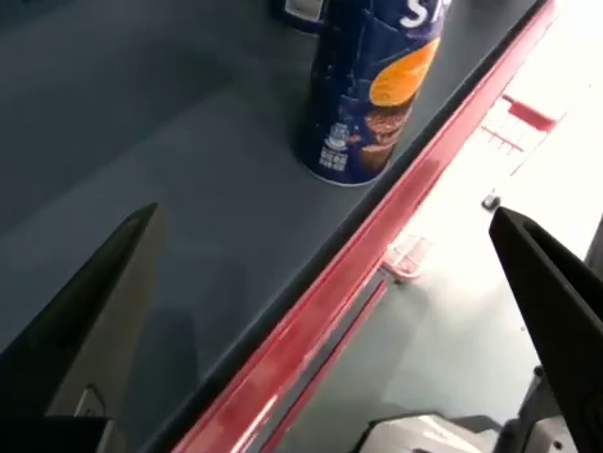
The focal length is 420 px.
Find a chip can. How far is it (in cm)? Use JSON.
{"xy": [381, 34], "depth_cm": 19.0}
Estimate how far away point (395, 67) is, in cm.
20.2
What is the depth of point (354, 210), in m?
0.265
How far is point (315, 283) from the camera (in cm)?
23.4
